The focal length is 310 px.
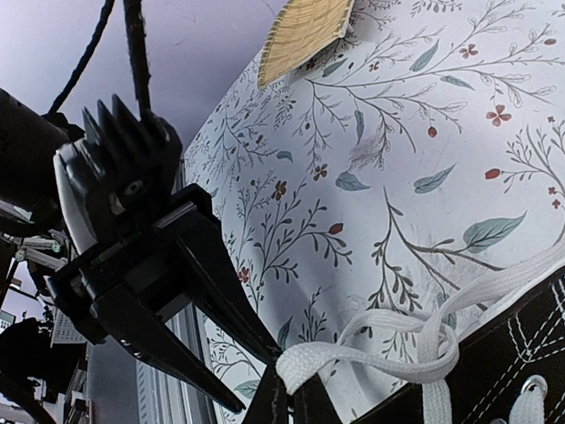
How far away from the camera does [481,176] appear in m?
0.130

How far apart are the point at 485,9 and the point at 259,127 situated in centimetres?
26.2

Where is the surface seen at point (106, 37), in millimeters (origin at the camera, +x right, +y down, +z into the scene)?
(-340, -334, 467)

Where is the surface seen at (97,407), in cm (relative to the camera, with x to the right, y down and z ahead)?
(-35.1, 37.0, 43.6)

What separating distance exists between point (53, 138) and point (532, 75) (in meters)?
0.272

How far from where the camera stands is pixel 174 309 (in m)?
0.176

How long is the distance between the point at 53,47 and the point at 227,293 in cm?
63.1

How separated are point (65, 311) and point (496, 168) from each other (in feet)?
0.715

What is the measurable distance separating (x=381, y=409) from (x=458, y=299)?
0.182 ft

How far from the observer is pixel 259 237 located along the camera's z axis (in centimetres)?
25.5

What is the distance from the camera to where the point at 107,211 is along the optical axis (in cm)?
9.1

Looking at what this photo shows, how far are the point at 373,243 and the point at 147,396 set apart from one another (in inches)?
12.19

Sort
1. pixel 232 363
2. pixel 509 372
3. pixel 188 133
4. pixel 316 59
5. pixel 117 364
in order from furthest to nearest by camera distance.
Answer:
pixel 188 133 → pixel 117 364 → pixel 316 59 → pixel 232 363 → pixel 509 372

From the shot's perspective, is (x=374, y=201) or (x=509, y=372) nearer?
(x=509, y=372)

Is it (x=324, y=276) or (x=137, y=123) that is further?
(x=324, y=276)

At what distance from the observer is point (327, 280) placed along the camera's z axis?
181 mm

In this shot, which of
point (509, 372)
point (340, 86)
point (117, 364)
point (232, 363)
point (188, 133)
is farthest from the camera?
point (188, 133)

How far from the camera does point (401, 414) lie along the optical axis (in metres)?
0.088

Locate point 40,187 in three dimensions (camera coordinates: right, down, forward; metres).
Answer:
(-0.136, -0.013, 0.138)

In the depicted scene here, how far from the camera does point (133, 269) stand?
0.130m

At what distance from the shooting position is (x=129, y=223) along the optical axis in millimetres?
145

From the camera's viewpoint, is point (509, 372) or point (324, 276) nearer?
point (509, 372)

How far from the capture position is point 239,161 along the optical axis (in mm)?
349
